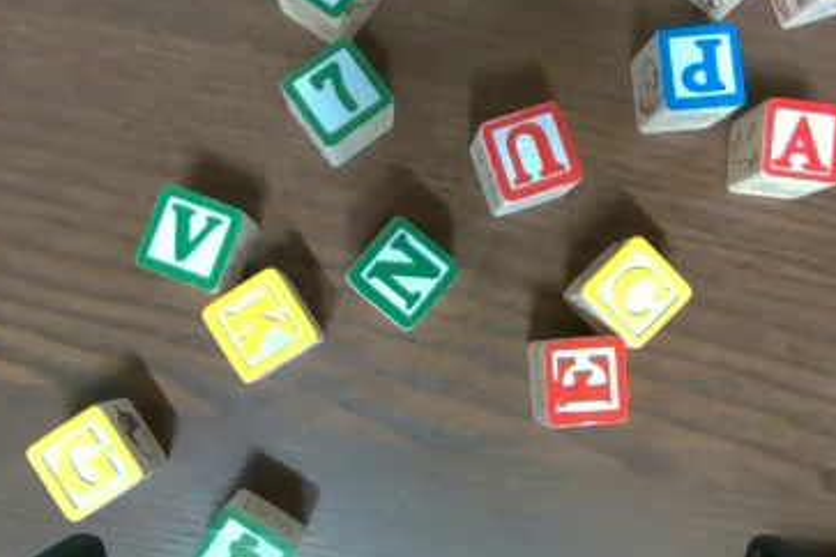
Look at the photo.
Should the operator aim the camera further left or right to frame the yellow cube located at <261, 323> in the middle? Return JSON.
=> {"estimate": "left"}
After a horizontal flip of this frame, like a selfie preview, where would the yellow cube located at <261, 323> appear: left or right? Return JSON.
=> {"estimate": "right"}
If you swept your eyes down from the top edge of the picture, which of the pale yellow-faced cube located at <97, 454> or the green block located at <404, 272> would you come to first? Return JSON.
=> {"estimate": "the green block"}
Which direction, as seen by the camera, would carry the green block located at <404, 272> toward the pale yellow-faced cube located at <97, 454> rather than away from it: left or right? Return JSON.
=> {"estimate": "left"}
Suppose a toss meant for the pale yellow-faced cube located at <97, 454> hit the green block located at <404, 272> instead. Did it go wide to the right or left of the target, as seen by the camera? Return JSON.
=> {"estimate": "right"}
